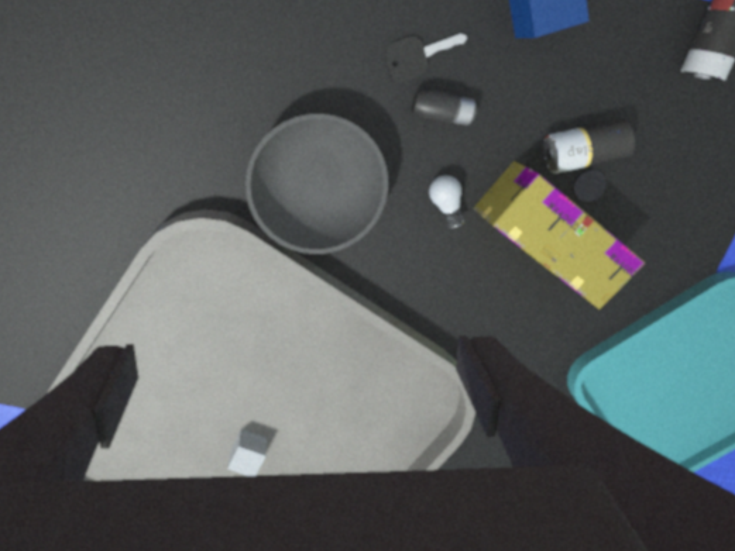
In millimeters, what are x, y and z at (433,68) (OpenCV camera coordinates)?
(42, -137, 383)

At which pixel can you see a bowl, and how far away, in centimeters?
(316,183), 39.7 centimeters

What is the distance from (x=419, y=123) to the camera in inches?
15.55

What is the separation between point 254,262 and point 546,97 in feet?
0.758

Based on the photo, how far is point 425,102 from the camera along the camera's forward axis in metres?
0.371

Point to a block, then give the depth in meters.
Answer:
[548, 2], 0.346 meters

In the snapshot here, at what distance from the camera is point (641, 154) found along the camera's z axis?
1.390ft

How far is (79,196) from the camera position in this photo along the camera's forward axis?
1.256 ft

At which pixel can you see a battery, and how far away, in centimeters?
(588, 145), 39.0 centimeters

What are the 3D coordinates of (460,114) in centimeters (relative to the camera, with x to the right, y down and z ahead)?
(5.9, -10.4, 37.8)

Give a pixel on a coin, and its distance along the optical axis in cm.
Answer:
(588, 185), 42.5 cm

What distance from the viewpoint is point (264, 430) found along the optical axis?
18.42 inches

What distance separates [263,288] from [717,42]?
1.099 ft

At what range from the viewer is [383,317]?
426 mm

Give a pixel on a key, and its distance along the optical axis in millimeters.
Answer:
(414, 55), 375 millimeters

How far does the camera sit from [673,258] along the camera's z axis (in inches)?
18.03

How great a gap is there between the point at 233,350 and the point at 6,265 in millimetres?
175

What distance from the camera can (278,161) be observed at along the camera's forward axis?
38.6 centimetres

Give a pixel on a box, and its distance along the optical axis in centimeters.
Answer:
(557,234), 39.0 centimeters
